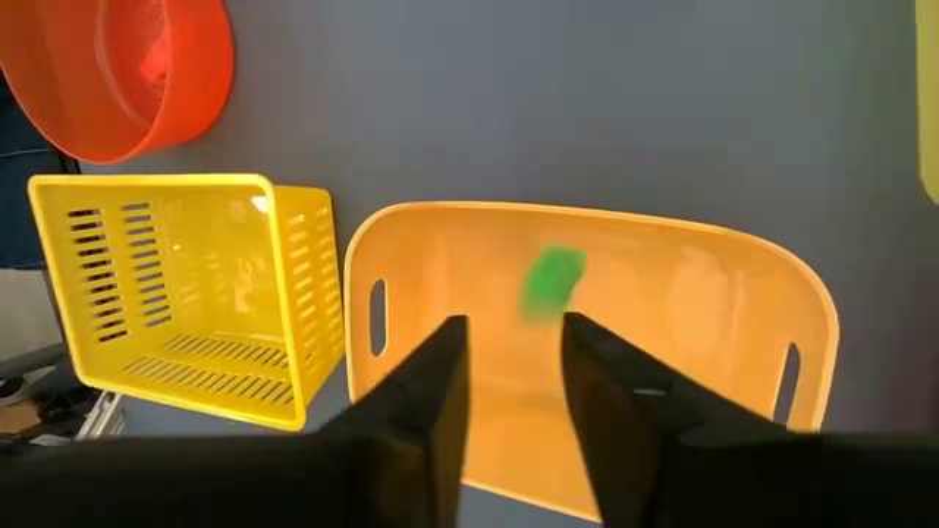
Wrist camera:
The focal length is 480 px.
1. I'm the arm. In my wrist camera, how far is the red-orange bowl at (126, 66) above or below where I'm pointing? A rough figure will do.
Up: 7 cm
2. Left/right offset of the yellow slotted basket at (192, 286) with respect to the end effector? A rough figure will do.
Left: 18 cm
3. Is the red-orange bowl at (126, 66) left or right of the robot hand?
Left
4. Give the horizontal offset in the image from the fingertips to the orange tray at (690, 338). A rough figure will do.
Right: 8 cm
5. What's the depth to the red-orange bowl at (126, 66)? A rough figure will do.
26 cm
6. Teleop check — nudging the hand 4 cm forward, would it still be short of the orange tray at (690, 338)? Yes or no?
Yes
